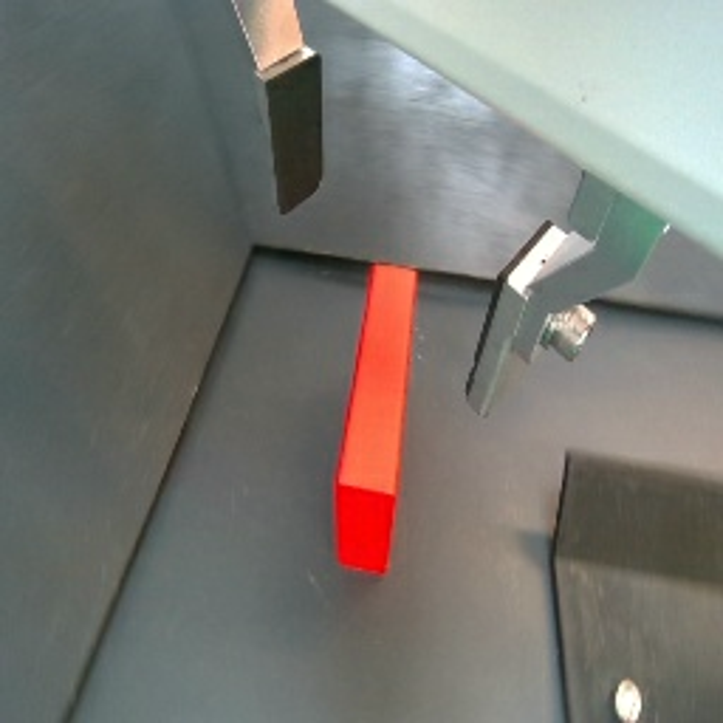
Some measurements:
what depth is point (x=345, y=69) at
Measure in millimeters. A rough figure will do.
Answer: 314 mm
If you stretched a string from point (x=345, y=69) straight to point (x=120, y=320), how long would it be? Measure in millimeters. A rough figure will do.
Answer: 201 mm
How much distance separates the camera from point (x=105, y=103)? Measure in millimeters. A rough figure will do.
Answer: 261 mm
What's the distance to point (x=676, y=393) from the camera position? Measure in millimeters. A rough figure will do.
Answer: 276 mm
